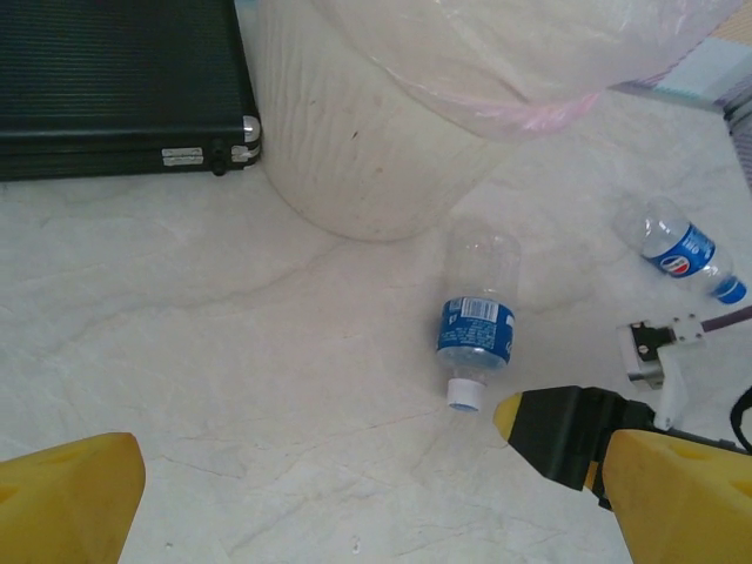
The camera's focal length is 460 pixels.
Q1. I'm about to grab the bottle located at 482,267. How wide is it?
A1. It's about 6.1cm across.

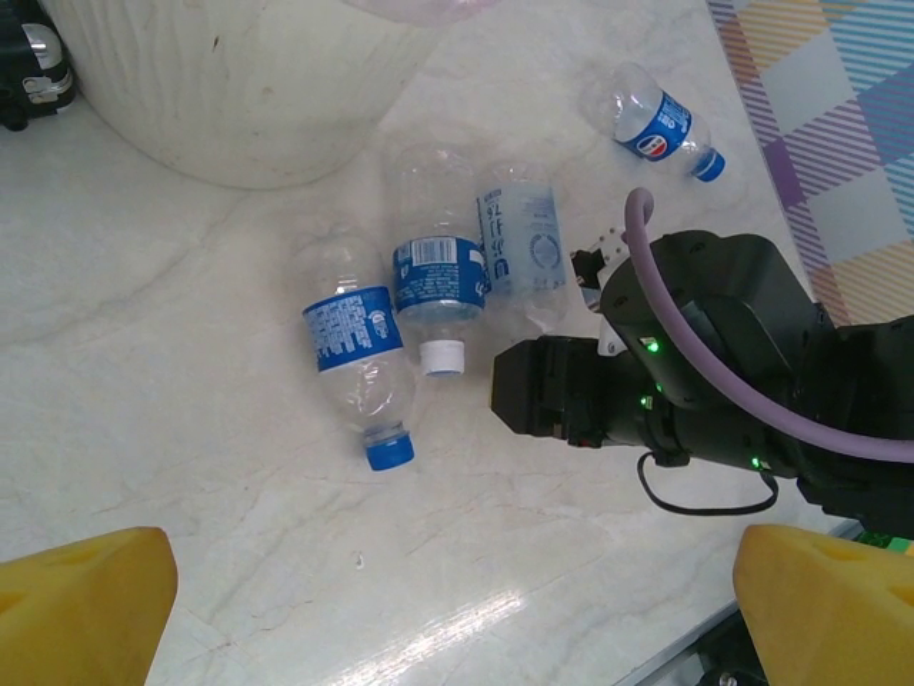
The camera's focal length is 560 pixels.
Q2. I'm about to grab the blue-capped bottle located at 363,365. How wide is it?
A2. It's about 5.3cm across.

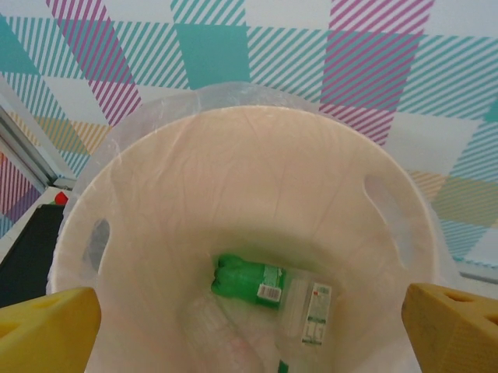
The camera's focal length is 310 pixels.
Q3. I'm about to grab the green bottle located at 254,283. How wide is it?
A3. It's about 5.4cm across.

